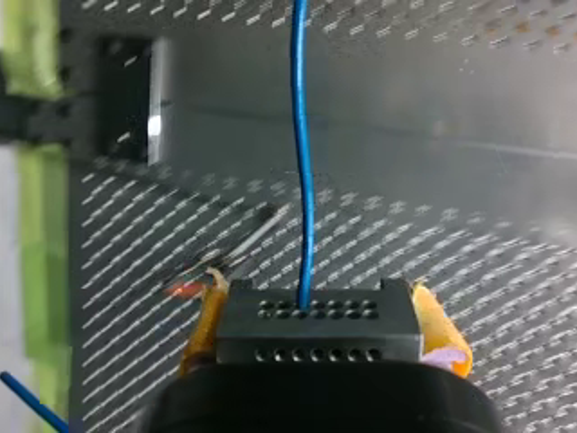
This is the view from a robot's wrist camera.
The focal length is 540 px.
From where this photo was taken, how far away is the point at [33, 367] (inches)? Roughly 21.9 in from the viewpoint.
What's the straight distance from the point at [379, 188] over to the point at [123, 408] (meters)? Just about 0.337 m.
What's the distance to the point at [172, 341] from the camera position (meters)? That's 0.507 m.
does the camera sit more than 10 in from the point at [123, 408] yes
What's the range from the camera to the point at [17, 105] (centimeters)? Its depth is about 49.1 cm.
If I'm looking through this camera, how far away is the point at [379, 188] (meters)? Estimated at 0.424 m.
